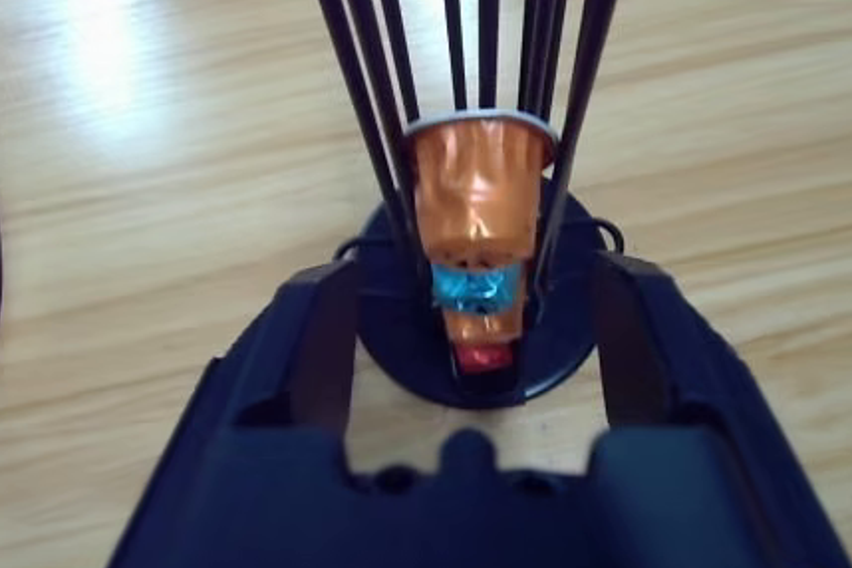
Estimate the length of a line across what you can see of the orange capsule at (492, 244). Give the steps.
Real size ≈ 2.3 cm
Opposite edges: (422, 244), (535, 244)
Size in the image = 535 − 422 = 113 px
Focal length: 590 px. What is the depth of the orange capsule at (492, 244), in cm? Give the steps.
Distance from the camera = focal length × real size ÷ size in the image = 590 × 2.3 ÷ 113 = 12.0 cm
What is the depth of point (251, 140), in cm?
28.0
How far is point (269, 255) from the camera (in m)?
0.26
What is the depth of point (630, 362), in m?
0.09
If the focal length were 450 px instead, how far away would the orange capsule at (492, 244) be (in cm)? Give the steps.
Distance from the camera = focal length × real size ÷ size in the image = 450 × 2.3 ÷ 113 = 9.2 cm
